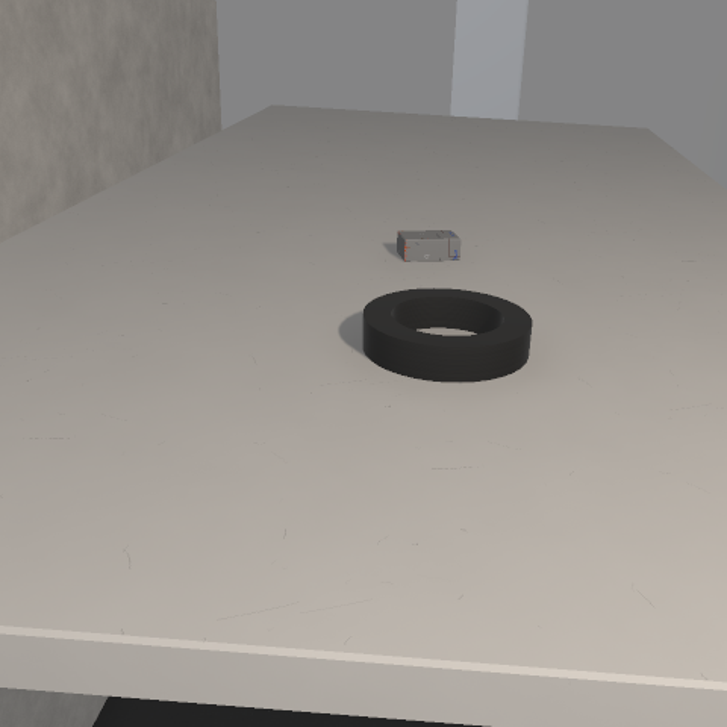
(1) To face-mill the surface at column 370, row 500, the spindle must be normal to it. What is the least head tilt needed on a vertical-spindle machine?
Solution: 0°
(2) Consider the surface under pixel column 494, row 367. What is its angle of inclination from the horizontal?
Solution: 90°
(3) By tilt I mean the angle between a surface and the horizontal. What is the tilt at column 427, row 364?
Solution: 90°
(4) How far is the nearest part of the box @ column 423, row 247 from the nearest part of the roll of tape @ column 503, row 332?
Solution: 14.6 centimetres
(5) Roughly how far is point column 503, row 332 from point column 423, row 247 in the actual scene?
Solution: 23.8 centimetres
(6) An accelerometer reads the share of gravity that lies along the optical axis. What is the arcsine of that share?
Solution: 23°
